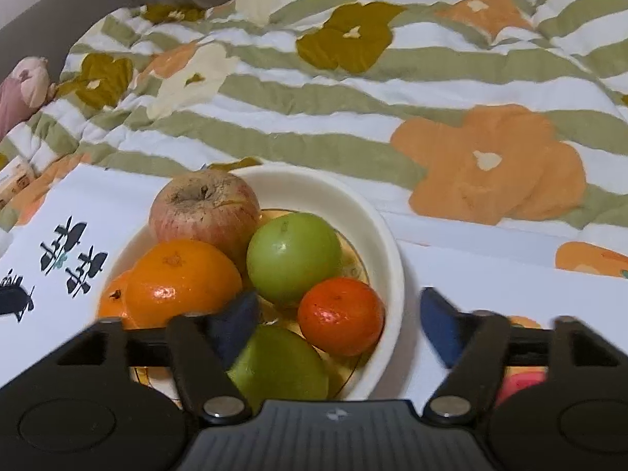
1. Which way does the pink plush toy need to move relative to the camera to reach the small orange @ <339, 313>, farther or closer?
Closer
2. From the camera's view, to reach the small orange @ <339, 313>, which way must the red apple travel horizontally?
Right
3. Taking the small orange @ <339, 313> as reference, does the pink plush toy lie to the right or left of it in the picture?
Left
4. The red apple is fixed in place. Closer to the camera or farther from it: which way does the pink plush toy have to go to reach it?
Closer
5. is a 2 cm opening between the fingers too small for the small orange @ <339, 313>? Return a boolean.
True
